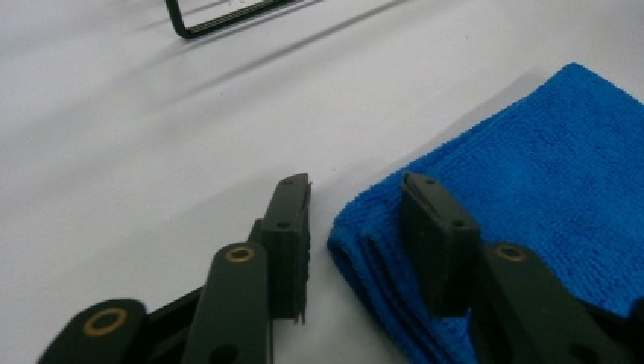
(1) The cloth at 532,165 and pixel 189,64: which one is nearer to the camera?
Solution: The cloth at 532,165.
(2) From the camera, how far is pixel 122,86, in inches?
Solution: Roughly 4.9 in.
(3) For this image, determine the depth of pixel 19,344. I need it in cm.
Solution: Roughly 8.7 cm.
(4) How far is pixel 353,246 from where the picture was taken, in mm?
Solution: Roughly 88 mm.
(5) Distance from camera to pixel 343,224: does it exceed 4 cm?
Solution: Yep.
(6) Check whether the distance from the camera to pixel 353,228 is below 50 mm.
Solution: Nope.
